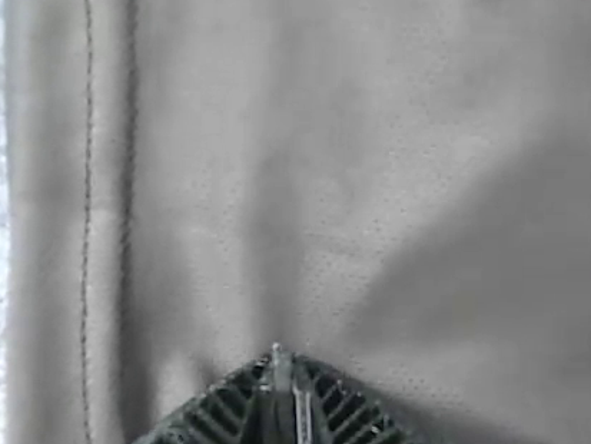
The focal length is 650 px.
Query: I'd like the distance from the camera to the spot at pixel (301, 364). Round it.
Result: 0.13 meters.
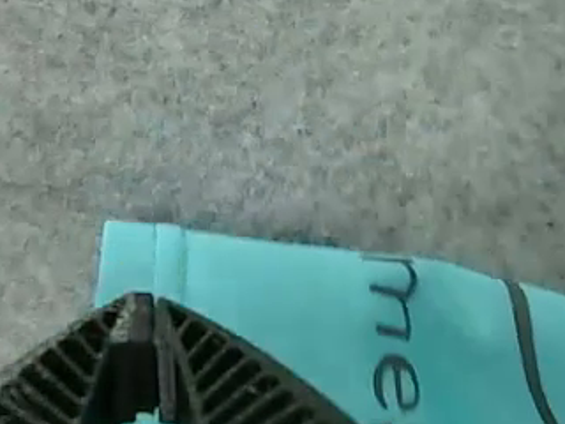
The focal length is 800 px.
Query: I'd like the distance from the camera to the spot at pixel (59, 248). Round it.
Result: 0.19 meters.
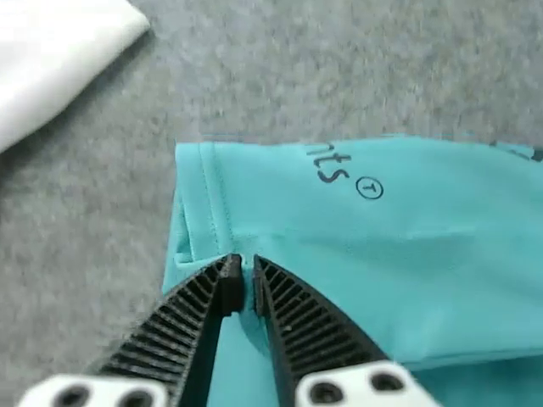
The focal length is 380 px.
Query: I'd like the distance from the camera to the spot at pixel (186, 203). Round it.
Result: 0.15 meters.
